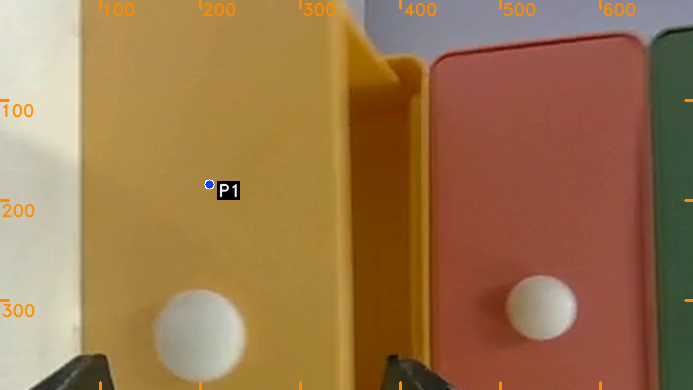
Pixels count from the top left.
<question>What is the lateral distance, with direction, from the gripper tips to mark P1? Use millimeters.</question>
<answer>Left: 8 mm.</answer>
